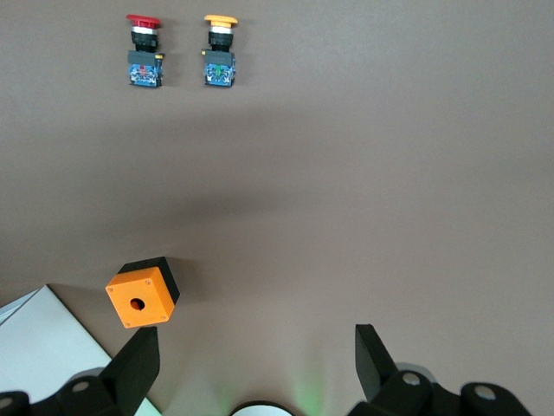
Measured from the camera, the red-capped button @ [143, 52] is 40 cm away.
From the viewpoint of this photo, the orange box @ [141, 289] is 48 cm away.
The estimated depth of the spot at pixel [86, 172] from the camera is 48 cm.
